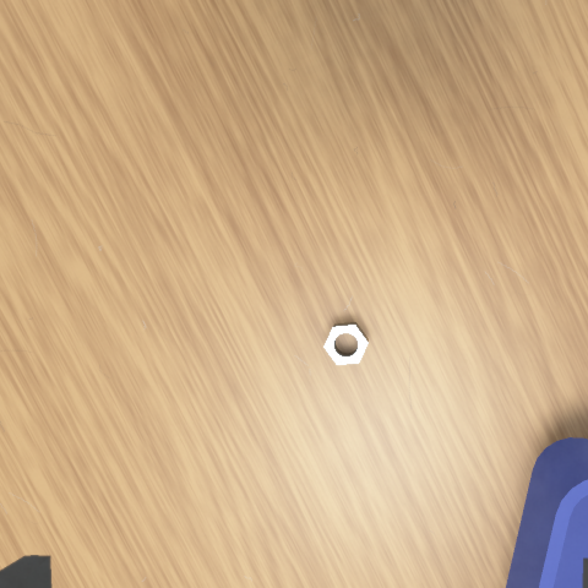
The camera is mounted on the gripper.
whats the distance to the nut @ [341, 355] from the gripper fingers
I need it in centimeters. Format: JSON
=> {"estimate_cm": 25}
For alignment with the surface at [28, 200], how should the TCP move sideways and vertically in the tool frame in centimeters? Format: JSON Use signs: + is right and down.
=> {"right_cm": -17, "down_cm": -7}
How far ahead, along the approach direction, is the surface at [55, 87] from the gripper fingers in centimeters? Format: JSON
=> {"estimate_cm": 26}
